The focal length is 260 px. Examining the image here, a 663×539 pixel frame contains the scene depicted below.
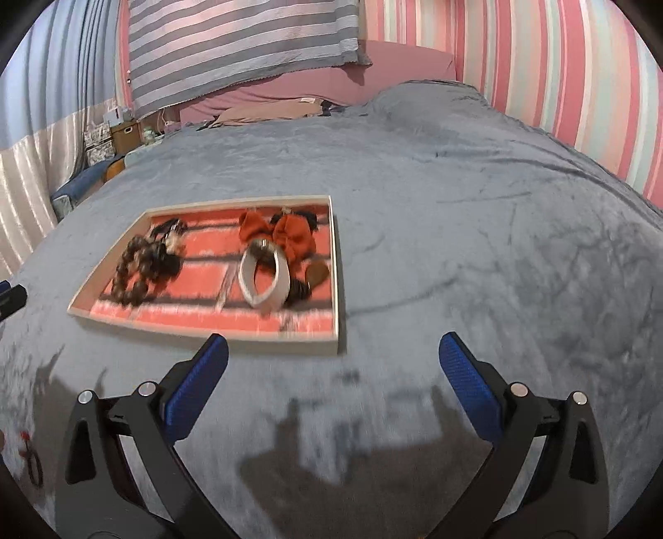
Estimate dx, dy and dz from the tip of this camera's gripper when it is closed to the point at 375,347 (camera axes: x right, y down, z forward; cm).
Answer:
(3.7, 3.6, 8.3)

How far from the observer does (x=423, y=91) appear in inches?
44.69

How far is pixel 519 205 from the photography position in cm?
31.9

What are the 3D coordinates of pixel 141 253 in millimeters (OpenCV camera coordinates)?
(-223, -11, 241)

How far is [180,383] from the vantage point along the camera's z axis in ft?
0.225

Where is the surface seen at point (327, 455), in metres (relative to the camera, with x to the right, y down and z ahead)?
(-0.003, 0.133, 0.141)

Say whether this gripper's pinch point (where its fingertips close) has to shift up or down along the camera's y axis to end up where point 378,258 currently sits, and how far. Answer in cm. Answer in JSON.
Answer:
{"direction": "up", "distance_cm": 4.3}

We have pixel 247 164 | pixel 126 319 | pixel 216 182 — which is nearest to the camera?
pixel 126 319

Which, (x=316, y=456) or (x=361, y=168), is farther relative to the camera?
(x=361, y=168)

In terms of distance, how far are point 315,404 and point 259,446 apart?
5.5 centimetres

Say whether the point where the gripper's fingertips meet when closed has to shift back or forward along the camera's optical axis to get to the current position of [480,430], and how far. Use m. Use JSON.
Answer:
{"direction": "back", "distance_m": 0.067}

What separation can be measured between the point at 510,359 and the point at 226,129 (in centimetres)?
136.7

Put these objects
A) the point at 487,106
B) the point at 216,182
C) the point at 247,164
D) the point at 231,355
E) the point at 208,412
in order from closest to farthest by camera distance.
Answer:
the point at 208,412 → the point at 231,355 → the point at 216,182 → the point at 247,164 → the point at 487,106

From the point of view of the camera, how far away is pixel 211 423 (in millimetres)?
155

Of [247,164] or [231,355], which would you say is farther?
[247,164]

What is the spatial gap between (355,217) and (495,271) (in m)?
0.220

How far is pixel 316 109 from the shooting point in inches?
52.37

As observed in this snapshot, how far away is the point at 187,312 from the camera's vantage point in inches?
9.46

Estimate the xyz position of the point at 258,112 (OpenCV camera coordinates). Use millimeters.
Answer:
(-441, -911, 1305)

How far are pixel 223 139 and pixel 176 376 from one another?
1.085m

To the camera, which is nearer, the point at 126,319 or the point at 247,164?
the point at 126,319

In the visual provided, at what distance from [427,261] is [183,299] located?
29.0 centimetres

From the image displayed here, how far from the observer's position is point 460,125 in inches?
22.95

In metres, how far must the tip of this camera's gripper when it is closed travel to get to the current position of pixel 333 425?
0.086

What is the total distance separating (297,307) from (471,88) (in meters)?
1.690

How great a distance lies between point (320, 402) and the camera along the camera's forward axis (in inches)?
6.87

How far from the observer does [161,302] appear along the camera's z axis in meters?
0.248
